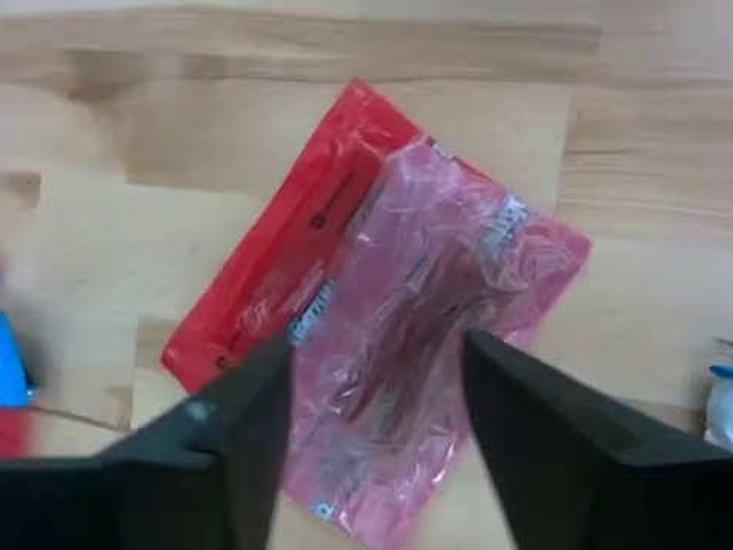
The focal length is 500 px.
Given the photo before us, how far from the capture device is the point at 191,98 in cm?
16.0

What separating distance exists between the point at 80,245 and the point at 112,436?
70mm

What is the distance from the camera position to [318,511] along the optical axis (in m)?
0.160

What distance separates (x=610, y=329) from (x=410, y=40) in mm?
101

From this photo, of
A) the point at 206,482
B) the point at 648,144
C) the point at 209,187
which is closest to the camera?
the point at 206,482

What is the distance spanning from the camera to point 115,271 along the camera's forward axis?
17.0cm

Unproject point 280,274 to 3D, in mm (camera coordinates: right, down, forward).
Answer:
(-27, 0, 155)

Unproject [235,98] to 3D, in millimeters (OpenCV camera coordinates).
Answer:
(-42, -57, 157)

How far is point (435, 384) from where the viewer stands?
0.150 m

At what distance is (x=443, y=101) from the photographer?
0.479ft

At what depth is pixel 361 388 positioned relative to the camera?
152 millimetres

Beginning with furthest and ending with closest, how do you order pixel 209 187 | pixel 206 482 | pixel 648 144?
pixel 209 187 → pixel 648 144 → pixel 206 482

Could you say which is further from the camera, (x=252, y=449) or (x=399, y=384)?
(x=399, y=384)

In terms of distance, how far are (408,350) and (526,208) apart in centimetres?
5.3

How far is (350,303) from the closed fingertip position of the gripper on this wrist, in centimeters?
4.2

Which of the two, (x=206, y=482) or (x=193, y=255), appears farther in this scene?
(x=193, y=255)

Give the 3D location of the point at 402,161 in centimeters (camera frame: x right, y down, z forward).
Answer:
(1.0, -3.3, 14.4)

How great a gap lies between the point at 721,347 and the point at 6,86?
245mm

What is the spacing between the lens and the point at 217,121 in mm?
159

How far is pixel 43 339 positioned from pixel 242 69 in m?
0.121

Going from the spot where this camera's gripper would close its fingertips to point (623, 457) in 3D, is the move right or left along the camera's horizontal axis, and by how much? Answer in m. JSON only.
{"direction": "right", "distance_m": 0.025}

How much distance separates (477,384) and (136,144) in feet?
0.447

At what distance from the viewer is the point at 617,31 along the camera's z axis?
137mm

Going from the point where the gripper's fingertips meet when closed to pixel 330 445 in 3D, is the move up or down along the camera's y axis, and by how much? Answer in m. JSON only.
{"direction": "down", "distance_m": 0.036}

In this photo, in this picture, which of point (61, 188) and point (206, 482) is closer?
point (206, 482)

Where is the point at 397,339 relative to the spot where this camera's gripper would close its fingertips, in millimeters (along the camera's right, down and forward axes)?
(4, 2, 38)

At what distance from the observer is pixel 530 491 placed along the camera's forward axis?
0.079 metres
